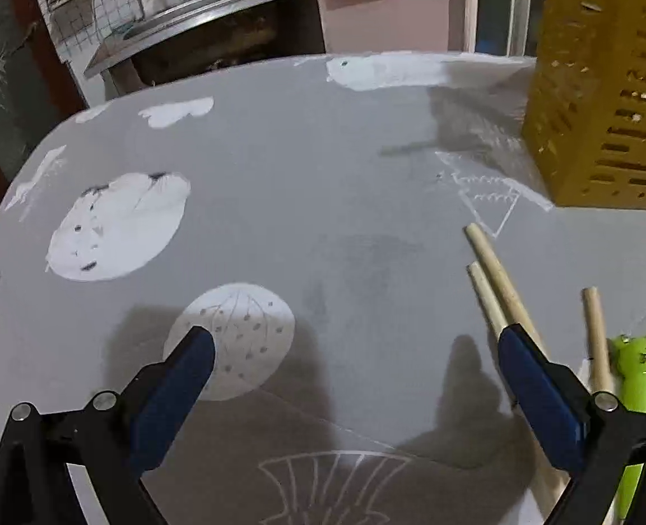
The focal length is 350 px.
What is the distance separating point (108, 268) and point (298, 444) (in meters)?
0.14

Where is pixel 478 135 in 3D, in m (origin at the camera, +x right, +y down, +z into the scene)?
(0.098, -0.080, 0.194)

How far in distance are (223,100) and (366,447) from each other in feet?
0.90

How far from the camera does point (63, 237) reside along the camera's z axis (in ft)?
0.65

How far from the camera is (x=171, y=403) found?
84mm

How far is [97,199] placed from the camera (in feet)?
0.70

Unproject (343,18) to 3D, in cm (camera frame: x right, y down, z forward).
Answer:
(4.5, -69.3, 81.0)

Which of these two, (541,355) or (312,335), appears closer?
(541,355)

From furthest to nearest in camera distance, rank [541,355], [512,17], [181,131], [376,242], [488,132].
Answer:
[512,17]
[181,131]
[488,132]
[376,242]
[541,355]

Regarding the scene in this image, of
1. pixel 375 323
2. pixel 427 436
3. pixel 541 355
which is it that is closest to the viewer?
pixel 541 355

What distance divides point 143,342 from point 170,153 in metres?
0.15

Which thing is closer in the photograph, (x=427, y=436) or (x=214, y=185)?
(x=427, y=436)

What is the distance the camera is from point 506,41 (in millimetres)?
1105

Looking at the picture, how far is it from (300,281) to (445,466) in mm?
98

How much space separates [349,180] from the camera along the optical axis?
185mm

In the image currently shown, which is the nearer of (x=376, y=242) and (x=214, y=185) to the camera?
(x=376, y=242)

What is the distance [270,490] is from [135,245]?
0.15 m

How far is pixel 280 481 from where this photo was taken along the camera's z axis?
107mm

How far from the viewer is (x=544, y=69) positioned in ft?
0.48

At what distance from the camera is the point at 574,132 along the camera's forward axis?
128 millimetres

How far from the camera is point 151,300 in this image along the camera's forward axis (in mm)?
160

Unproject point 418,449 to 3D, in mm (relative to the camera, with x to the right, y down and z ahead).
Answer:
(32, 67, 107)

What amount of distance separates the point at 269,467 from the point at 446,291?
0.10m
